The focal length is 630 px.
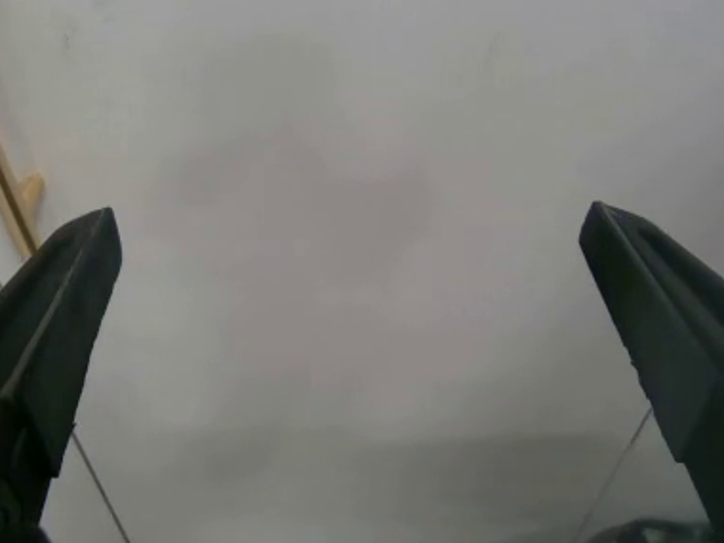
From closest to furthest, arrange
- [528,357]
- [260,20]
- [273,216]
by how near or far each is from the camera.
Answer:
[260,20], [273,216], [528,357]

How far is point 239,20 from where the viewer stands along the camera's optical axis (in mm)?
210

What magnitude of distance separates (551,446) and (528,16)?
333 mm

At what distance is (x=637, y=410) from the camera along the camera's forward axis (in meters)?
0.437

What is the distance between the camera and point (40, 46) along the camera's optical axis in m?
0.208

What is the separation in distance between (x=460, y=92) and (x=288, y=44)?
7.0cm

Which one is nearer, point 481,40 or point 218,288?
point 481,40

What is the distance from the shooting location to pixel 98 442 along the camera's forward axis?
1.298ft

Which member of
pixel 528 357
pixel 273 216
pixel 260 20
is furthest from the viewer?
pixel 528 357

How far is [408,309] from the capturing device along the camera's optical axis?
33.2 centimetres

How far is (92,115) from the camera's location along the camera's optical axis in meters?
0.227

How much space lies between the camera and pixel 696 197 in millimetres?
302

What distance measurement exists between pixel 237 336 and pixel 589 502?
1.217 feet

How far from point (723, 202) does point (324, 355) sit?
21.4 centimetres

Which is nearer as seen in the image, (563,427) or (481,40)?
(481,40)

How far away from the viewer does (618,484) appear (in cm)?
52.4

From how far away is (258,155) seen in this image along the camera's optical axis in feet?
0.822

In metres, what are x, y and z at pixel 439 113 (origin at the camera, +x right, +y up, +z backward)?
(0.030, 0.063, -0.248)

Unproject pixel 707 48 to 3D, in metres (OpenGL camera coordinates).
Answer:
(0.133, 0.086, -0.246)

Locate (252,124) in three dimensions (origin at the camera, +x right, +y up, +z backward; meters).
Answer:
(-0.044, 0.058, -0.240)

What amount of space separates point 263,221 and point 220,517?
0.319 meters

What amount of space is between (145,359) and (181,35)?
0.191 m

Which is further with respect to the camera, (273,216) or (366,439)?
(366,439)
